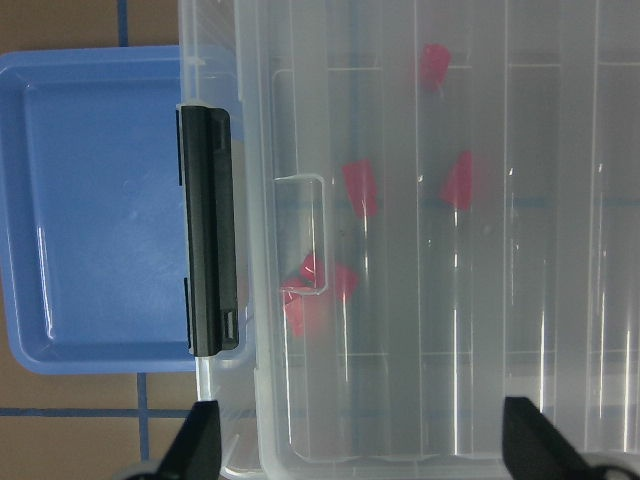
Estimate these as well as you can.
Tell me how far it is between pixel (67, 185) and pixel (161, 267). Report lengths in millimeters.
About 133 millimeters, straight-line.
Depth estimate for pixel (126, 253), please. Report lengths in millimeters.
Its depth is about 506 millimeters.
From pixel (112, 412), how far is pixel (126, 253)? Report lengths in millimeters.
About 186 millimeters apart.
Estimate how far from the lens pixel (64, 297) is. Report lengths in millimeters.
That's 513 millimeters.
I'd like to know which is nearer the camera: pixel (112, 412) or pixel (190, 194).
It's pixel (190, 194).
